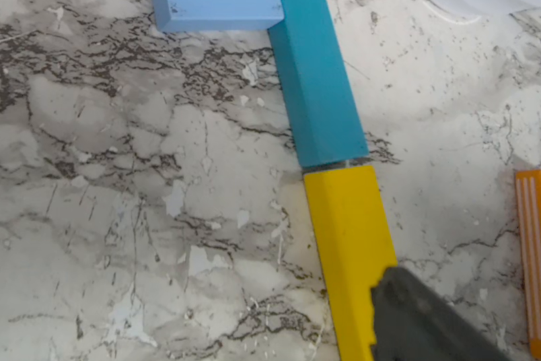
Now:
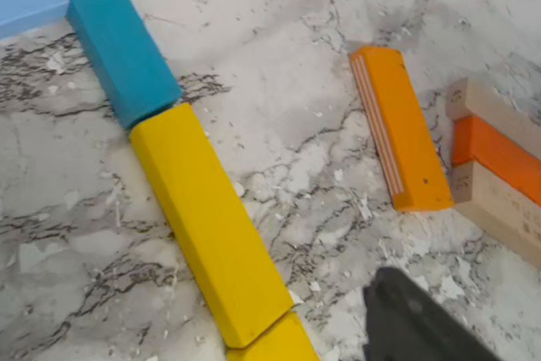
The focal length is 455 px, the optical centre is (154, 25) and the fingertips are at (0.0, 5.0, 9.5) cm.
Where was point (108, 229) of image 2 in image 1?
[269, 262]
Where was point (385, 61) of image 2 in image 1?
out of view
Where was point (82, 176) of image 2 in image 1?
[255, 199]
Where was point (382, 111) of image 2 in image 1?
out of view
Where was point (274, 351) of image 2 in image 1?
out of view
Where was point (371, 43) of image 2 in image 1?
[539, 167]
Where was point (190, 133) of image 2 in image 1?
[371, 199]
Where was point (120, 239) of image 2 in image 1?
[277, 277]
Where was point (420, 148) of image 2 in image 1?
out of view
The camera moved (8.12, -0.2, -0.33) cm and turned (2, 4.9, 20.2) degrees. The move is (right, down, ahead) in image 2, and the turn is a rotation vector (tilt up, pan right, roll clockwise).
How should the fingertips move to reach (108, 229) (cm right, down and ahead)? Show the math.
Match in image 1: (269, 262)
Lens distortion: small
With the camera's turn undone = (269, 262) rotated by (-2, -4.9, -20.2) degrees = (307, 228)
Shift in x = 307 - 108 = 199 px
Pixels from centre = 307 - 154 = 153 px
Depth = (focal length * move right - pixels from centre * move ahead) / shift = (455 * 8.12 - 153 * (-0.33)) / 199 = (3694.6 - (-50.49)) / 199 = 3745.09 / 199 = 18.8 cm
Right of the camera: about -1.9 cm
Down from the camera: about 7.9 cm
From the fingertips = (right, down, depth) - fingertips = (-1.9, 7.9, 18.8) - (0.0, 5.0, 9.5) = (-1.9, 2.9, 9.3) cm
Between the fingers? no
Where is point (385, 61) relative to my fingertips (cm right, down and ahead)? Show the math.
Match in image 1: out of view, so can't triangulate
Depth: about 27.0 cm
Right of the camera = (x - centre x) * depth / focal length = (385 - 154) * 27.0 / 455 = 13.7 cm
Down from the camera = (y - centre y) * depth / focal length = (61 - 25) * 27.0 / 455 = 2.1 cm
From the fingertips = (right, down, depth) - fingertips = (13.7, 2.1, 27.0) - (0.0, 5.0, 9.5) = (13.7, -2.9, 17.5) cm
Between the fingers? no
